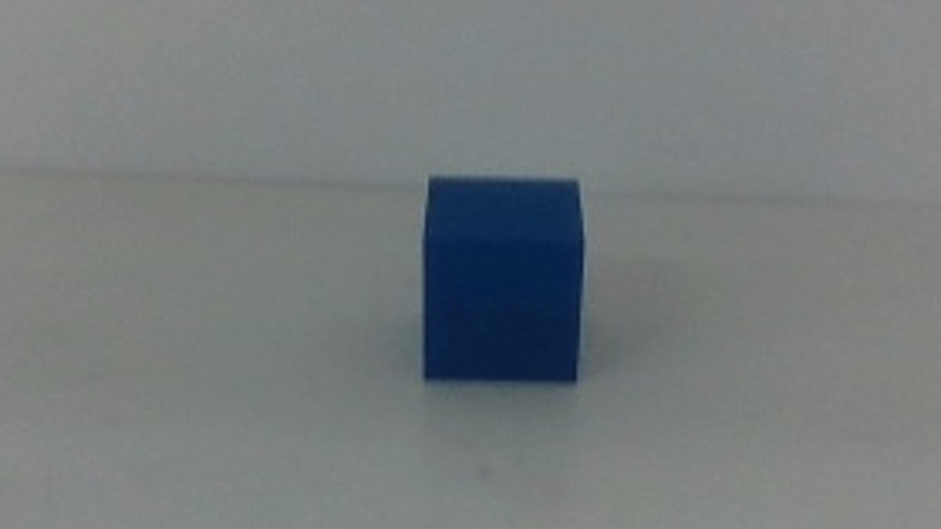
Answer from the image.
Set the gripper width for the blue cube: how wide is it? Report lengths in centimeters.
4.9cm
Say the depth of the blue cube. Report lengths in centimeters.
47.7cm
